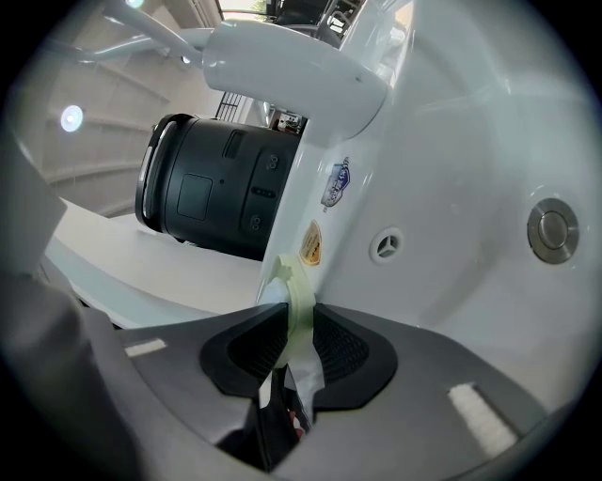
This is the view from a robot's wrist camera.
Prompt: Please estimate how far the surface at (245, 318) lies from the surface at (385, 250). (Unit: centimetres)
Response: 9.8 cm.

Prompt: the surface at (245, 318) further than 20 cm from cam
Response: No.

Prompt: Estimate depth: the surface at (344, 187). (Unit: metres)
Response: 0.095 m.

